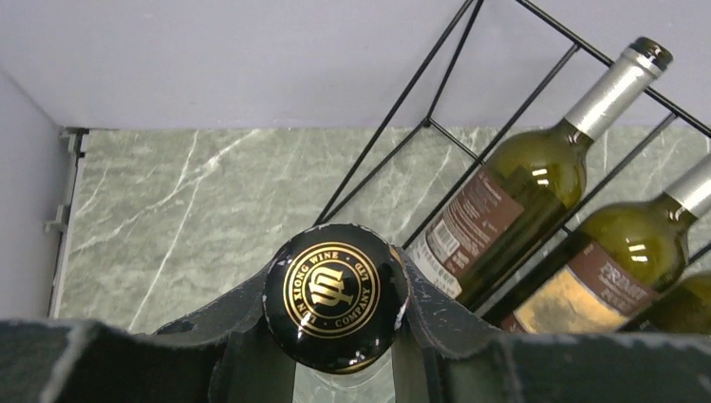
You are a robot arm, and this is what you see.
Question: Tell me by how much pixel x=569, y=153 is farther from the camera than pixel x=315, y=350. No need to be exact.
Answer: around 197 millimeters

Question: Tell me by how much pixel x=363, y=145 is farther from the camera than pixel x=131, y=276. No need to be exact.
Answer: around 74 millimeters

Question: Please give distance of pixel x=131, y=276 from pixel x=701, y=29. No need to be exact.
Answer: around 603 millimeters

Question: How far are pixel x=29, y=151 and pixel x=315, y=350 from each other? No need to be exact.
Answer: around 461 millimeters

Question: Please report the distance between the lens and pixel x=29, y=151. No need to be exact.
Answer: around 416 millimeters

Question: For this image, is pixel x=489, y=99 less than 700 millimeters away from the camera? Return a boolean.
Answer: true

